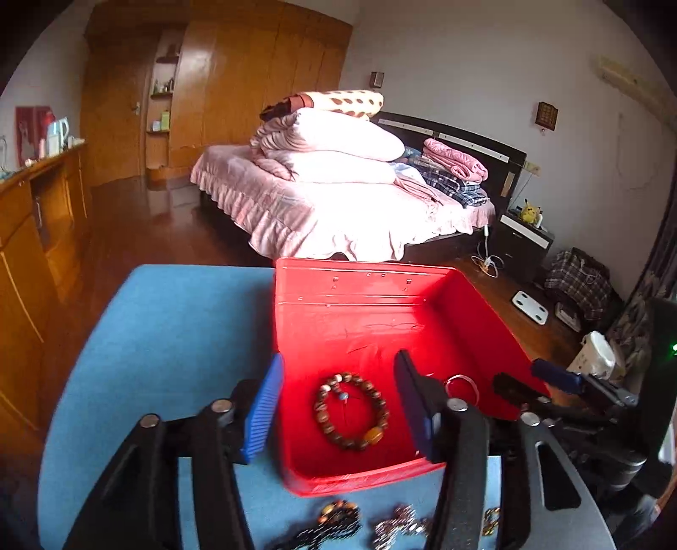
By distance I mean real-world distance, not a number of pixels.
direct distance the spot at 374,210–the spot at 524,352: 87.5 cm
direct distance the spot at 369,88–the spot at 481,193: 225.5 cm
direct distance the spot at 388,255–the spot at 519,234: 134.9 cm
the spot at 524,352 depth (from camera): 22.1 cm
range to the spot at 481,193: 161.1 cm
